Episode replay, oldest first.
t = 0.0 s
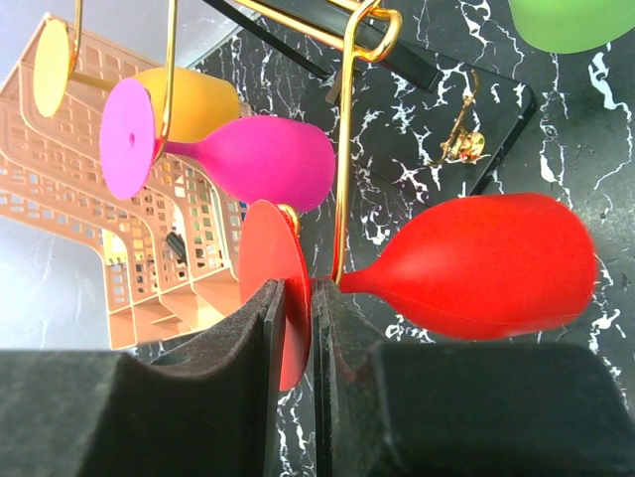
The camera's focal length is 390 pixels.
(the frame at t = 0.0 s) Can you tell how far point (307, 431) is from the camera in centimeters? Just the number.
50.3
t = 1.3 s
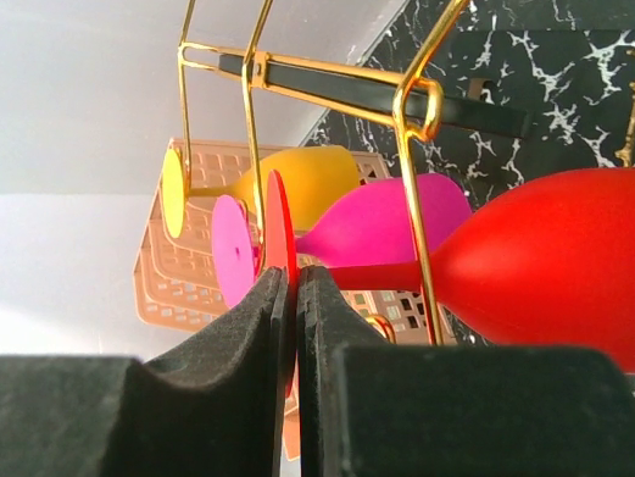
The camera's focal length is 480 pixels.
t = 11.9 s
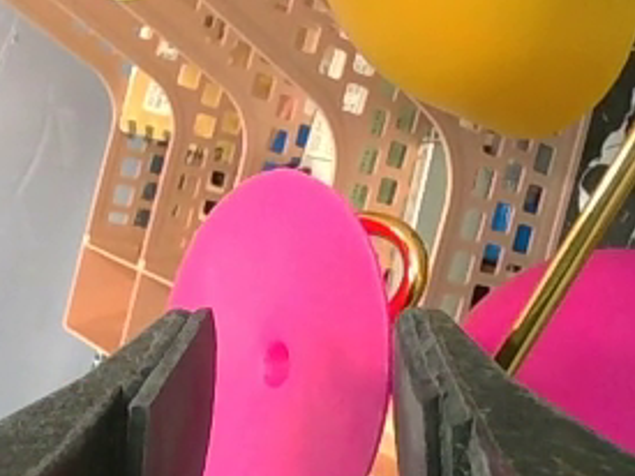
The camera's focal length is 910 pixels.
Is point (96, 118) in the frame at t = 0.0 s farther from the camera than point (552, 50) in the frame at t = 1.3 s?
yes
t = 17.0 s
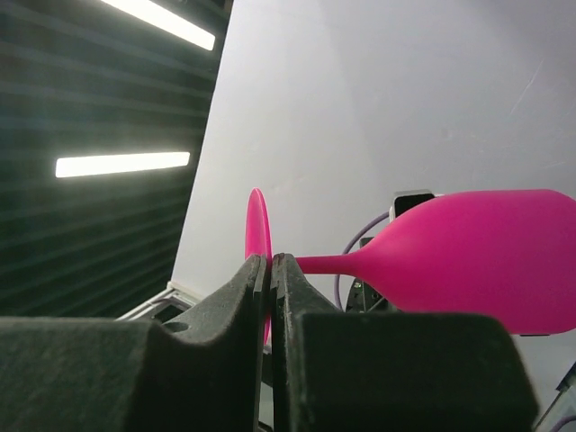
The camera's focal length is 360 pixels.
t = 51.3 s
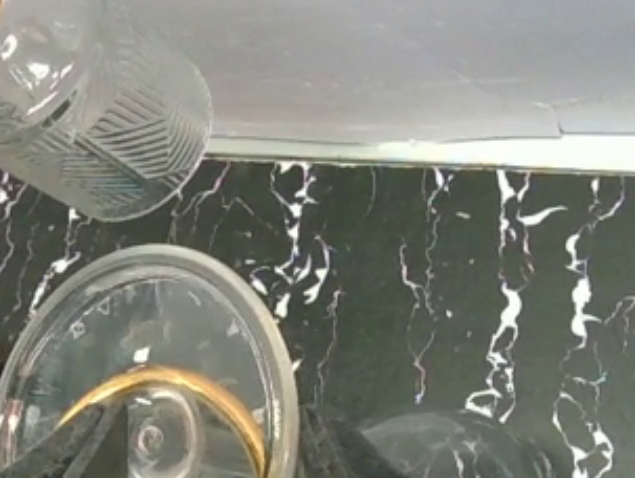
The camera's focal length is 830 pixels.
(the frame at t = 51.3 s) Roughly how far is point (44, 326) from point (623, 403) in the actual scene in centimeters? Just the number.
31.1
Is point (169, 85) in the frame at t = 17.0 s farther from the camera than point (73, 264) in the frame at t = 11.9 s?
yes
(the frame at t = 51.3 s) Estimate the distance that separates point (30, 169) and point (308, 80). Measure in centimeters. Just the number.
23.9
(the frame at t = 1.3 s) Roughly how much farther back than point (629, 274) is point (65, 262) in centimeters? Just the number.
67.1
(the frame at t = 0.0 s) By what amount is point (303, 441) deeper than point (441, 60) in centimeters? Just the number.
10.4
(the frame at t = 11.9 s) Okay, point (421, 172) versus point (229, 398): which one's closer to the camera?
point (229, 398)
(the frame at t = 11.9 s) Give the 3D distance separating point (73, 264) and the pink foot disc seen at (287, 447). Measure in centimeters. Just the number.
66.6
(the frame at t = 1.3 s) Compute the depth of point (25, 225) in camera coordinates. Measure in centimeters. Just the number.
80.7
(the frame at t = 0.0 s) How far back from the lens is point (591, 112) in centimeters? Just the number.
33.7
